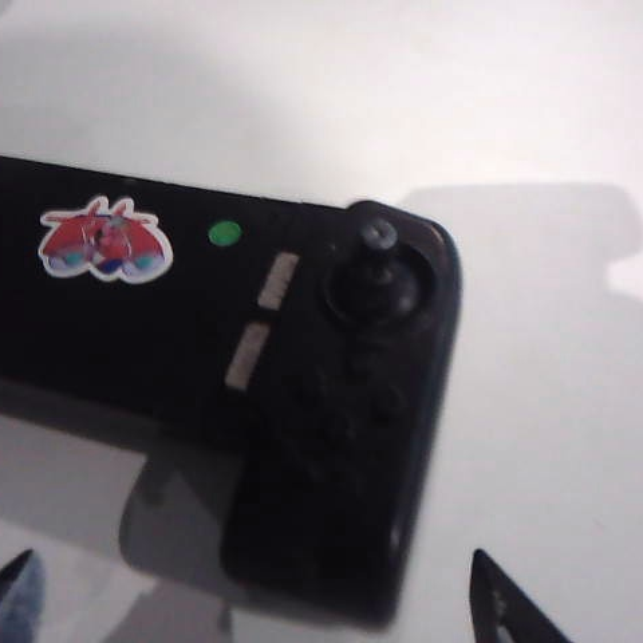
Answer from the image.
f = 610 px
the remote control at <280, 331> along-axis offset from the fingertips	7 centimetres
